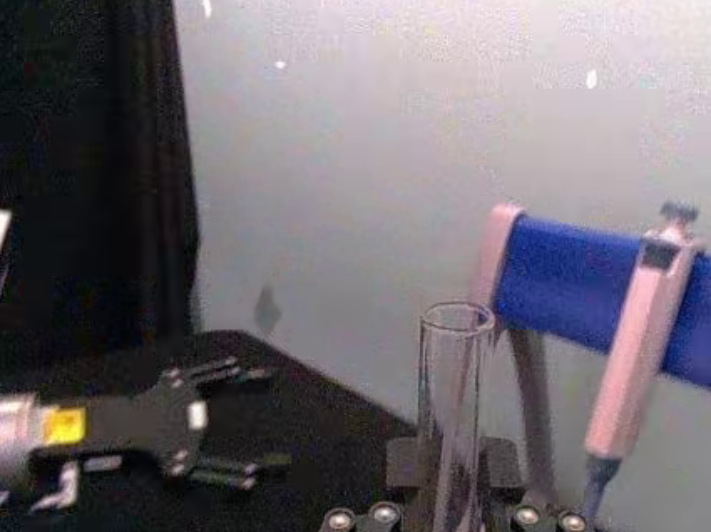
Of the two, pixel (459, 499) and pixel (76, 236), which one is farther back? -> pixel (76, 236)
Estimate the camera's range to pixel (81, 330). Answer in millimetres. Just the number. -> 1063
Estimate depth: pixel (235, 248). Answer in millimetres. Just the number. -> 972
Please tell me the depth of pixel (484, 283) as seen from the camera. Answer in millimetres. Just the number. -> 432
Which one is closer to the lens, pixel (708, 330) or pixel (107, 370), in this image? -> pixel (708, 330)
